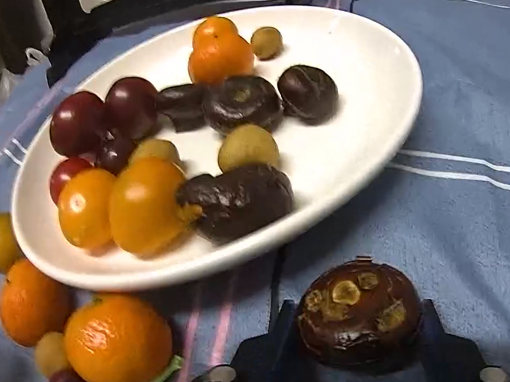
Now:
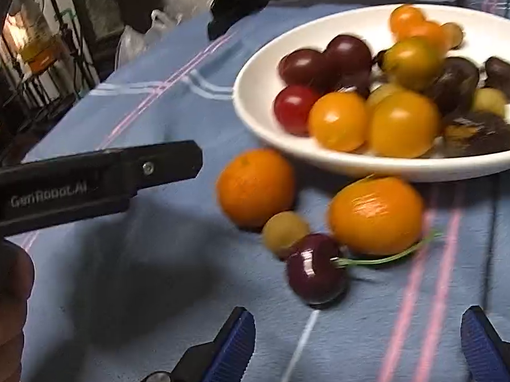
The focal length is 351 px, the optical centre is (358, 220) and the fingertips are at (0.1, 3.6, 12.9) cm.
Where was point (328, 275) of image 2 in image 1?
out of view
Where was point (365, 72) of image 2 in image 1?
[150, 120]
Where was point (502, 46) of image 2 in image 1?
[326, 45]
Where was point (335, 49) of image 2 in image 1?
[112, 98]
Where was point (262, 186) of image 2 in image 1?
[29, 303]
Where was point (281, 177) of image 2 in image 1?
[46, 289]
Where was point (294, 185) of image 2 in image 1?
[65, 293]
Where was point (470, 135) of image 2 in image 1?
[196, 217]
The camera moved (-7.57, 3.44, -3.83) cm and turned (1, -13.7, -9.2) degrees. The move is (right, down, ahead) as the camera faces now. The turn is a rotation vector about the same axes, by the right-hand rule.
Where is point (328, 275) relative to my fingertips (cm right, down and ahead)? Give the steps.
In image 1: out of view, so can't triangulate
Estimated depth: about 13.9 cm
Right of the camera = (x - centre x) * depth / focal length = (328 - 358) * 13.9 / 351 = -1.2 cm
Down from the camera = (y - centre y) * depth / focal length = (275 - 220) * 13.9 / 351 = 2.2 cm
Offset = (right, down, depth) - fingertips = (-1.2, 2.2, 13.9) - (0.1, 3.6, 12.9) = (-1.3, -1.4, 1.0) cm
Is that point where the fingertips would close? maybe
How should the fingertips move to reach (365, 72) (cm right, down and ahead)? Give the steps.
In image 1: (150, 120)
Lens distortion: too large to triangulate
Estimated depth: about 23.6 cm
Right of the camera: about 0.5 cm
Down from the camera: about -10.6 cm
Offset = (right, down, depth) - fingertips = (0.5, -10.6, 23.6) - (0.1, 3.6, 12.9) = (0.4, -14.2, 10.7) cm
Is that point where the fingertips would close? no
